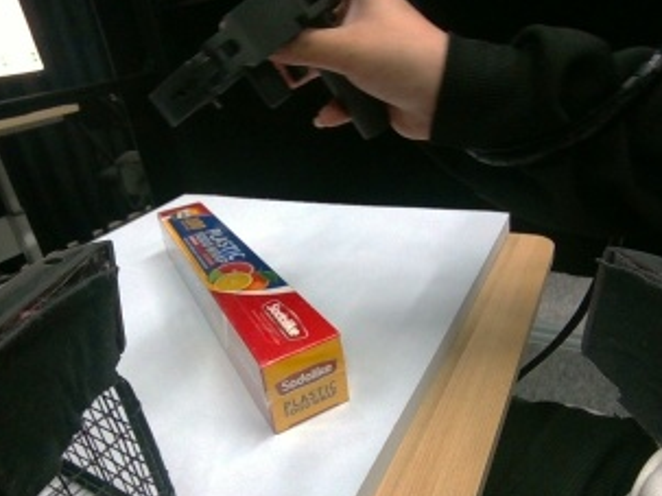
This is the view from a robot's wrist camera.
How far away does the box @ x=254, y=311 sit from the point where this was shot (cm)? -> 31.6cm.
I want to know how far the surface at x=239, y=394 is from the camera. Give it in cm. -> 32.3cm.
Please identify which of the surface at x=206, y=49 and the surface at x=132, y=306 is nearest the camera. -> The surface at x=206, y=49.
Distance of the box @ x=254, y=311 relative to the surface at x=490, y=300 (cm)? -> 21.0cm.
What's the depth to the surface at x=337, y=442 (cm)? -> 27.5cm.
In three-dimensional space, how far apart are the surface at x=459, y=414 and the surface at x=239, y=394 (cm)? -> 14.5cm.
